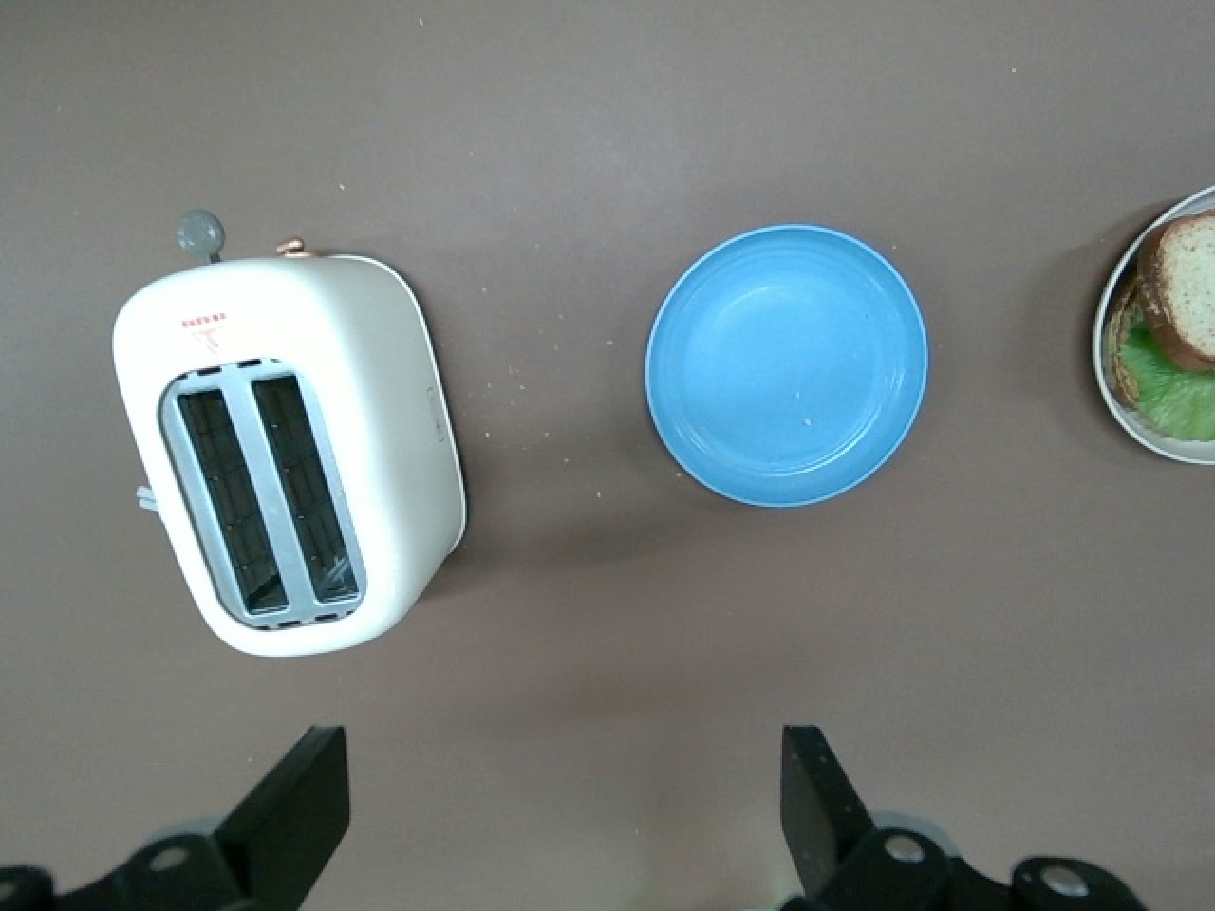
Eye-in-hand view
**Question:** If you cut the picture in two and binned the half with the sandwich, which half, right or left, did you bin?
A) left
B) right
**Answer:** B) right

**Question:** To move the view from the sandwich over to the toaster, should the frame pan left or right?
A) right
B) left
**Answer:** B) left

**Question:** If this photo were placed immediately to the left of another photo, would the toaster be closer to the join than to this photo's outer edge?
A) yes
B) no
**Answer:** B) no

